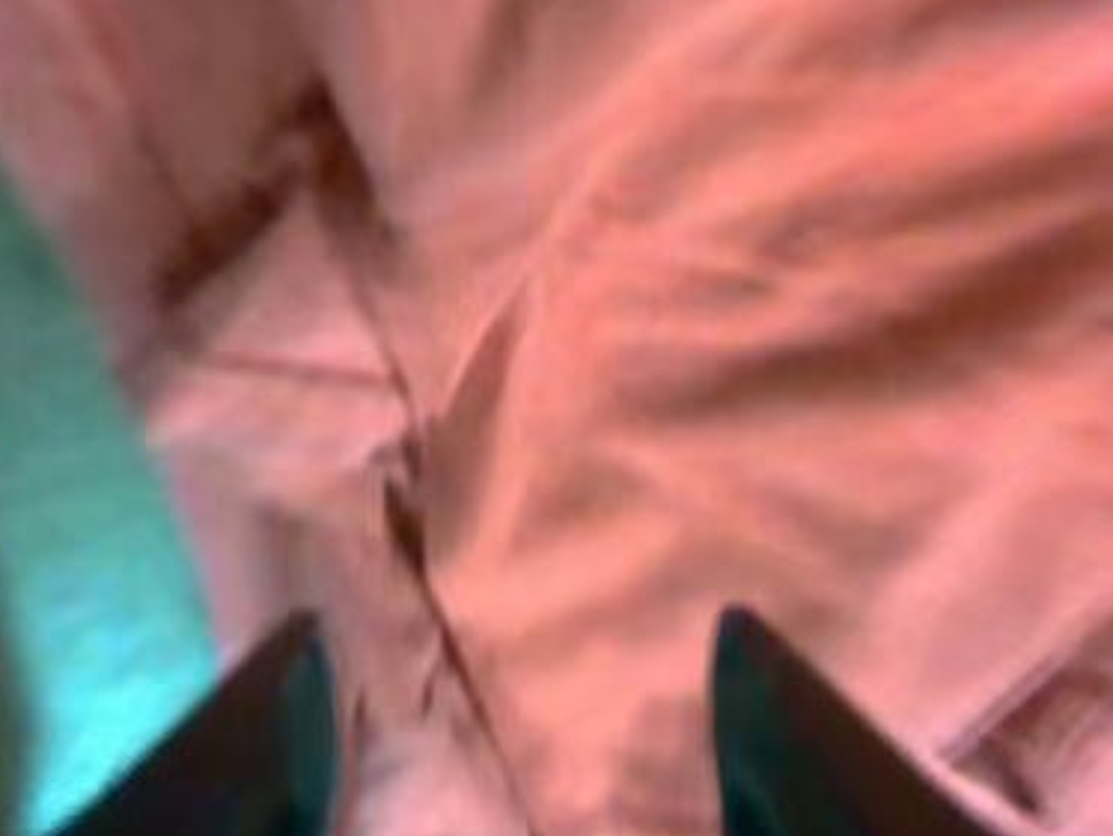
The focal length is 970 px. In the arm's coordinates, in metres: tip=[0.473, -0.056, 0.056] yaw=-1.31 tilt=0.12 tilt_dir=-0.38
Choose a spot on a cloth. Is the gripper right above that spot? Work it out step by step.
Cloth: at (760, 179)
Spot straight below the gripper: (498, 422)
Offset right in the image ≈ 0.036 m
Offset up in the image ≈ 0.036 m
Image right, in the arm's axes = (cos(yaw), sin(yaw)) = (cos(-1.31), sin(-1.31)) = (0.258, -0.966)
Image up, in the arm's axes = (-sin(yaw), cos(yaw)) = (0.966, 0.258)
Move = offset right * image right + offset up * image up = 0.036 * (0.258, -0.966) + 0.036 * (0.966, 0.258) = (0.044, -0.025) m
Target = tip + move = (0.473, -0.056) + (0.044, -0.025) = (0.517, -0.081) m
Distance to move = sqrt(0.044^2 + (-0.025)^2) = 0.051 m
Lined up (within 0.02 m)? 0.051 >= 0.02, so no
